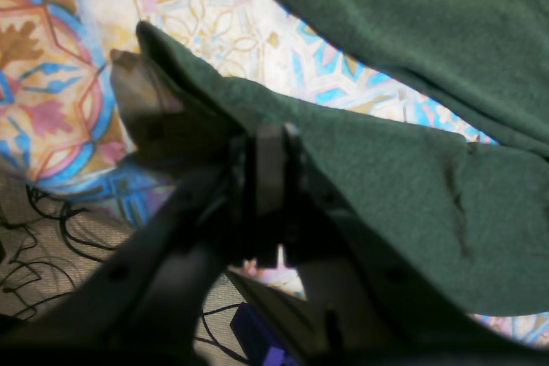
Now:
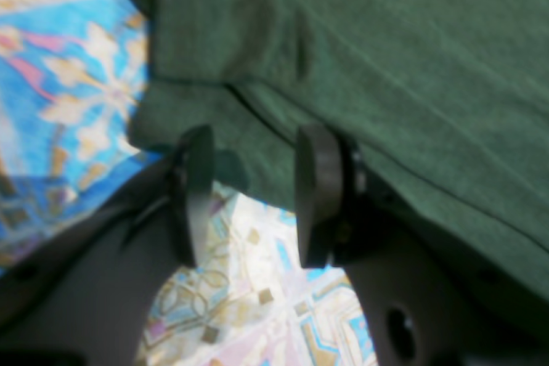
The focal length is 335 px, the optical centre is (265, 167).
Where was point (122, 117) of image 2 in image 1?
out of view
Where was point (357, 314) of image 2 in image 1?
hidden
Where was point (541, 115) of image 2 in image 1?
[543, 15]
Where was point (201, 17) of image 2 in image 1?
out of view
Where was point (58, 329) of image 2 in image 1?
on the gripper
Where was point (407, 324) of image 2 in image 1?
on the gripper
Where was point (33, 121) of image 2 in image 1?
out of view
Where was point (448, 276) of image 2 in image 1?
on the gripper
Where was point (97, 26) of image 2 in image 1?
out of view
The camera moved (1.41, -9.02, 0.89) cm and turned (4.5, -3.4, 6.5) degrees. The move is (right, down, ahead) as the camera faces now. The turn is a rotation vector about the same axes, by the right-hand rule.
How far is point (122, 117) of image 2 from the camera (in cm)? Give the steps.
Match in image 1: out of view, so can't triangulate
Estimated depth ≈ 15.3 cm
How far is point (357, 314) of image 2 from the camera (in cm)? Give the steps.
Match in image 1: hidden, so can't triangulate
Estimated depth ≈ 19.6 cm
